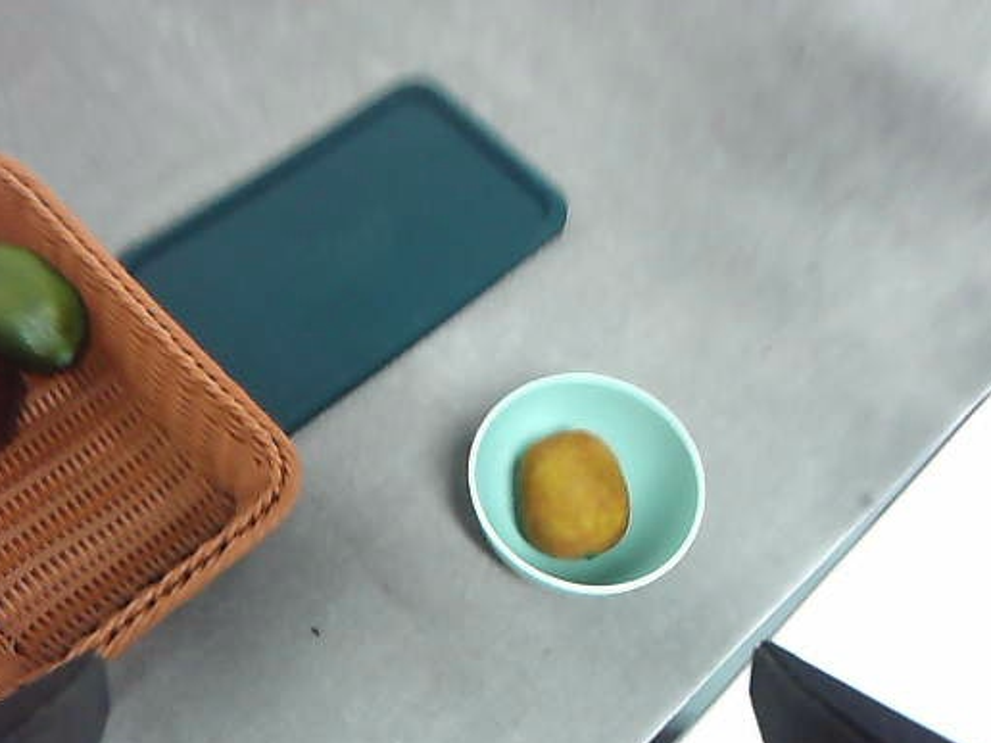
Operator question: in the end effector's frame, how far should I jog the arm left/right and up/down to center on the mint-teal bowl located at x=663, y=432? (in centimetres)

Right: 12.1 centimetres and down: 7.6 centimetres

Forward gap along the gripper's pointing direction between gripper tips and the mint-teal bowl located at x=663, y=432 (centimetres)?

33.3 centimetres

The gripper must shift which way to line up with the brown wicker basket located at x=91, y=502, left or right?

Left

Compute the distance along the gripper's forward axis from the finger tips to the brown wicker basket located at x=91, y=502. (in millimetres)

326 millimetres

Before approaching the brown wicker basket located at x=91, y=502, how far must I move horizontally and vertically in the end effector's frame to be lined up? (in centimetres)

Left: 18.4 centimetres and down: 11.3 centimetres

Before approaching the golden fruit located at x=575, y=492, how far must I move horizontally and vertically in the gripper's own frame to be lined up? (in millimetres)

Right: 71 millimetres and down: 99 millimetres

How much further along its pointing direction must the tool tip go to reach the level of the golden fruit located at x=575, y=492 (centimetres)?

30.6 centimetres

